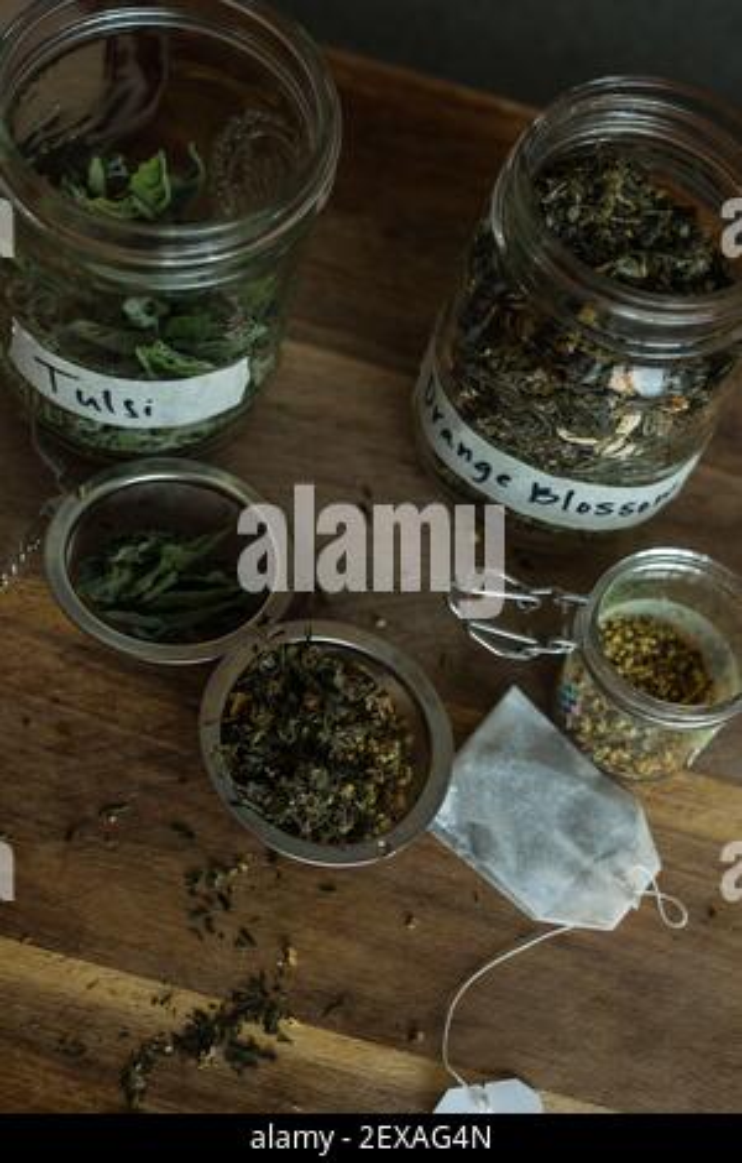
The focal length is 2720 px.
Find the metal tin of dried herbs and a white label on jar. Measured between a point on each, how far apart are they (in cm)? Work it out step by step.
Metal tin of dried herbs: at (379, 689), depth ≈ 77.6 cm
White label on jar: at (533, 478), depth ≈ 78.7 cm
Difference in the image plane ≈ 7.5 cm
Depth difference = 78.7 - 77.6 = 1.1 cm
Total distance = √(difference in the image plane² + depth difference²) = √(7.5² + 1.1²) = 7.6 cm
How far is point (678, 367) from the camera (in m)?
0.755
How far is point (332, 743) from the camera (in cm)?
75.4
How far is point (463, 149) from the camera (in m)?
0.886
